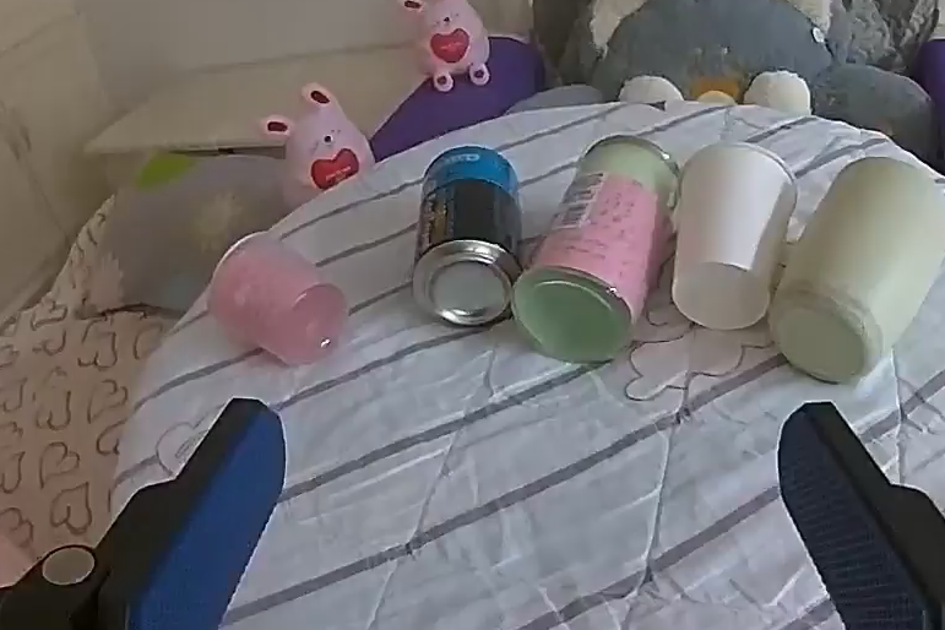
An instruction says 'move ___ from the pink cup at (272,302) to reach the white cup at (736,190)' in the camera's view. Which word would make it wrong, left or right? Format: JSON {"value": "left"}
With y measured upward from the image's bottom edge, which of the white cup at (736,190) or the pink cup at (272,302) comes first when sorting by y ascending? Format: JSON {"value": "the pink cup"}
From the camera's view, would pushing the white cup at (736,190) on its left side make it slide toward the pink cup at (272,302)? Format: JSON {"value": "no"}
